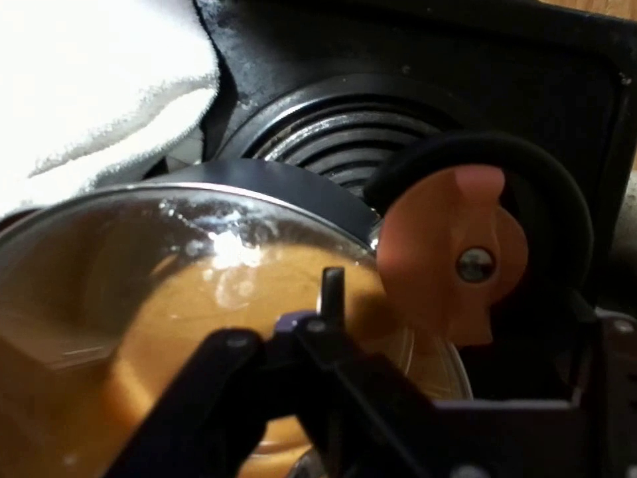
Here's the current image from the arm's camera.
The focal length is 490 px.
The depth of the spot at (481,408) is 9.5 cm.
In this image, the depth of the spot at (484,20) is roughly 29.5 cm.
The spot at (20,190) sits 24.7 cm from the camera.
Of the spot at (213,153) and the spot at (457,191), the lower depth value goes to the spot at (457,191).
